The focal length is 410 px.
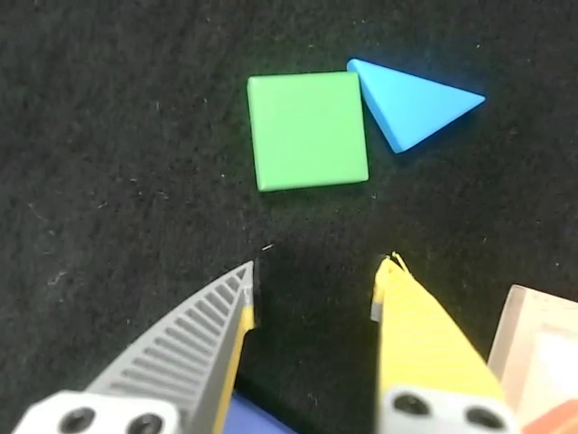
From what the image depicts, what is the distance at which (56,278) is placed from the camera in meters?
0.13

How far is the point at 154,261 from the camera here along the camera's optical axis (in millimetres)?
136

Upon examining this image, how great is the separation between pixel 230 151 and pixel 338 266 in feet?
0.18

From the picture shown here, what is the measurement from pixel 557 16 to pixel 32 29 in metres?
0.19

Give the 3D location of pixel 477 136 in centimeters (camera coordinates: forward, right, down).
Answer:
(15.1, 7.2, -2.8)

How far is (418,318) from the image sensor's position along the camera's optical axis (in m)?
0.10

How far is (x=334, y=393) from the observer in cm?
14.4

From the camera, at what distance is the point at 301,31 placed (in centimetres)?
14.2

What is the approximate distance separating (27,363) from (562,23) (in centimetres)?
22.3

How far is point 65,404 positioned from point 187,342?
0.092 feet

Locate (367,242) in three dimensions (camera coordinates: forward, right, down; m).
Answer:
(0.145, 0.031, 0.011)

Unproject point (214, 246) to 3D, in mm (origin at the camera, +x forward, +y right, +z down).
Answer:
(138, -22, 11)

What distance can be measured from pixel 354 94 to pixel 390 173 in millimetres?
31

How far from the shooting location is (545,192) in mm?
154

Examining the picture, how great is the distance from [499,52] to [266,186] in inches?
3.98

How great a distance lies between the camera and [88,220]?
0.13 m

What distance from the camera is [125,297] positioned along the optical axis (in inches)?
5.29

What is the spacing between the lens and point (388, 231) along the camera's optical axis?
0.15 meters
